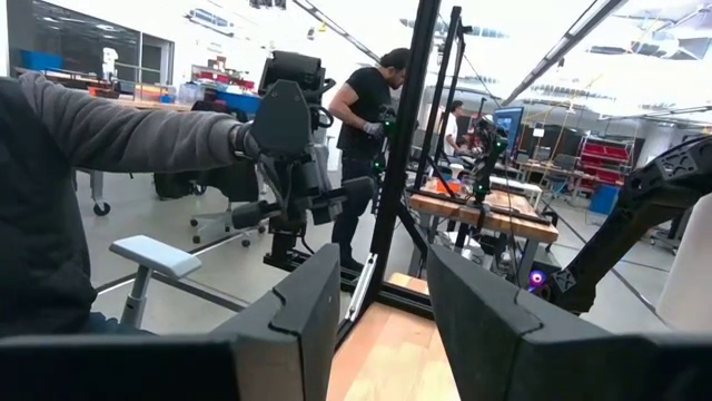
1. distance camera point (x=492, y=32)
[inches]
191.9 inches
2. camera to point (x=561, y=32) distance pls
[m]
4.575 metres
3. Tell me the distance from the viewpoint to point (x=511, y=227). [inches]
74.6 inches
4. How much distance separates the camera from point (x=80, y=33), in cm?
450.7 centimetres
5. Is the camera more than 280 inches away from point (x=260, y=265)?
No
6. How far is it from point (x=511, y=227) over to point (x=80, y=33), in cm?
548.8 centimetres
